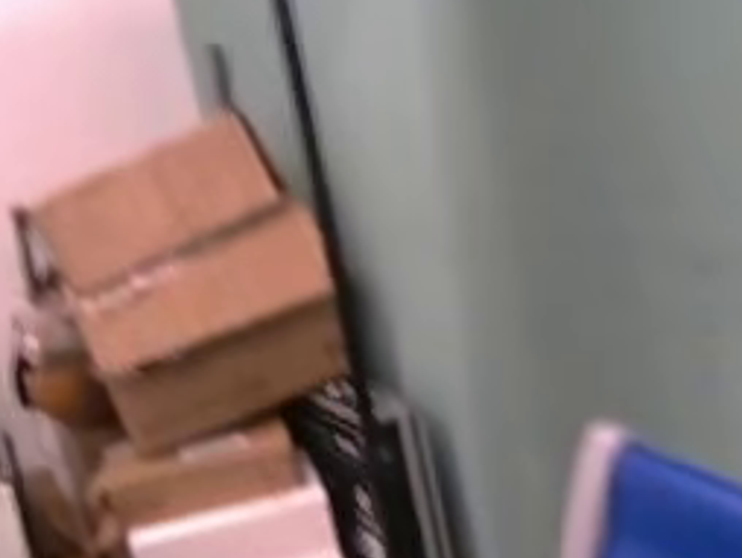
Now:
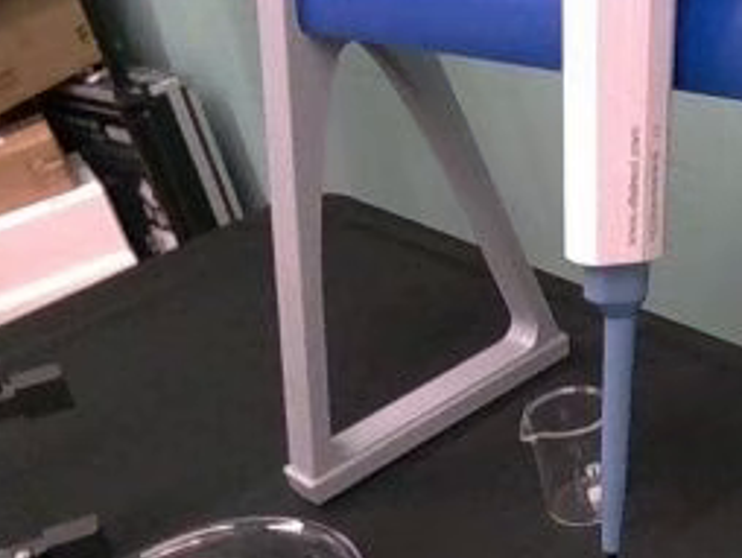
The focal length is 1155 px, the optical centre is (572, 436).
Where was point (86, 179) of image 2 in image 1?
[311, 483]
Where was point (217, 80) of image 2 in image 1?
[445, 410]
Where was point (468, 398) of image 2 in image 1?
out of view
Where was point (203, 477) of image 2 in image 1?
out of view
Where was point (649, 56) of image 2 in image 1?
out of view
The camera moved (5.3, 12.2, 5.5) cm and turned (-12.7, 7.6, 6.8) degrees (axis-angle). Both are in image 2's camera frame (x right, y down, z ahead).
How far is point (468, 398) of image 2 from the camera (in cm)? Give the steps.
Same point in image 1: out of view, so can't triangulate
Depth ≈ 57.9 cm
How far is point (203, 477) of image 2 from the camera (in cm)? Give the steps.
Same point in image 1: out of view, so can't triangulate
Depth ≈ 58.1 cm
